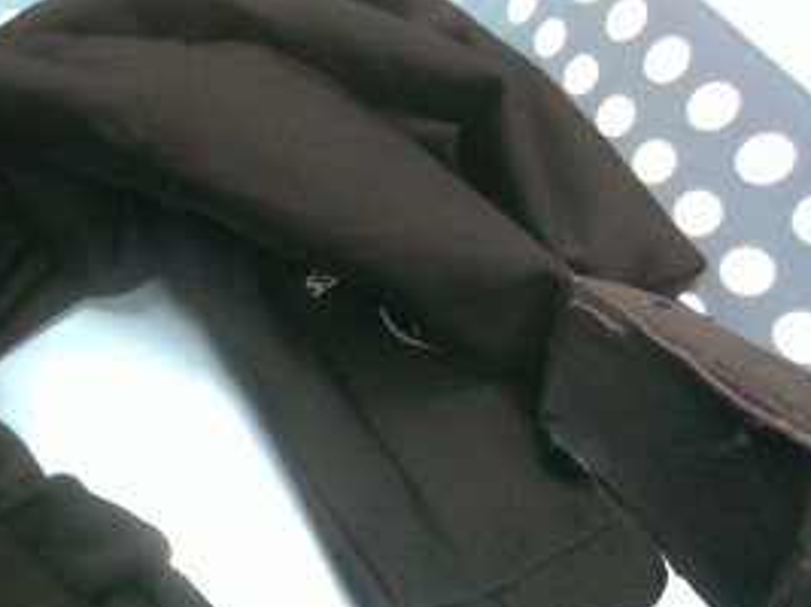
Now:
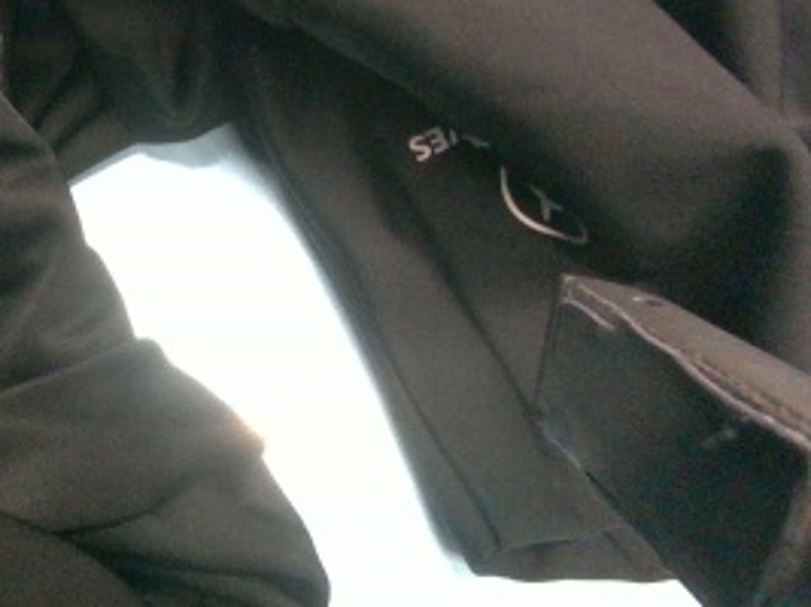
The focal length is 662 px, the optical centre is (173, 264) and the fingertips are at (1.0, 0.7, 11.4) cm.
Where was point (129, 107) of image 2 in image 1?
[75, 271]
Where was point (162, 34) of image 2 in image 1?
[97, 219]
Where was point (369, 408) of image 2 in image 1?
[283, 502]
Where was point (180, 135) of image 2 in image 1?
[118, 289]
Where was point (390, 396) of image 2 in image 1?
[300, 490]
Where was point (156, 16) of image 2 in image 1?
[90, 206]
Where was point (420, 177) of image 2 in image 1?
[313, 310]
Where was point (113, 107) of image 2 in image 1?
[63, 272]
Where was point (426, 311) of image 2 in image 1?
[324, 412]
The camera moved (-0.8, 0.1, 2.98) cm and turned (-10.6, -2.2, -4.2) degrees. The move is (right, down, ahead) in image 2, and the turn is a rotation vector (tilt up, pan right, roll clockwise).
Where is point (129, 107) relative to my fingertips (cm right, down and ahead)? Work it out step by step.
In image 1: (75, 271)
Lens distortion: small
With the camera's turn undone = (75, 271) rotated by (10.6, 2.2, 4.2) degrees = (104, 141)
Shift in y = 141 − 107 = 34 px
Pixels from centre = 141 − 264 = -123 px
Depth = (focal length × move down − pixels from centre × move ahead) ÷ shift = (662 × 0.1 − (-123) × 2.98) ÷ 34 = (66.2 − (-366.54)) ÷ 34 = 432.74 ÷ 34 = 12.7 cm
Right of the camera = (x − centre x) × depth ÷ focal length = (129 − 173) × 12.7 ÷ 662 = -0.8 cm
Down from the camera = (y − centre y) × depth ÷ focal length = (107 − 264) × 12.7 ÷ 662 = -3.0 cm
From the fingertips = (right, down, depth) − fingertips = (-0.8, -3.0, 12.7) − (1.0, 0.7, 11.4) = (-1.8, -3.7, 1.3) cm
If I closed now, would that point be between the fingertips? no
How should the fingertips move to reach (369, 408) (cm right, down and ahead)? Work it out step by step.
In image 1: (283, 502)
Lens distortion: small
With the camera's turn undone = (283, 502) rotated by (10.6, 2.2, 4.2) degrees = (291, 380)
Shift in x = 291 − 369 = -78 px
Pixels from centre = 291 − 173 = 118 px
Depth = (focal length × move right − pixels from centre × move ahead) ÷ shift = (662 × (-0.8) − 118 × 2.98) ÷ (-78) = (-529.6 − 351.64) ÷ (-78) = -881.24 ÷ (-78) = 11.3 cm
Right of the camera = (x − centre x) × depth ÷ focal length = (369 − 173) × 11.3 ÷ 662 = 3.3 cm
Down from the camera = (y − centre y) × depth ÷ focal length = (408 − 264) × 11.3 ÷ 662 = 2.5 cm
From the fingertips = (right, down, depth) − fingertips = (3.3, 2.5, 11.3) − (1.0, 0.7, 11.4) = (2.3, 1.8, -0.1) cm
If I closed now, would that point be between the fingertips? maybe
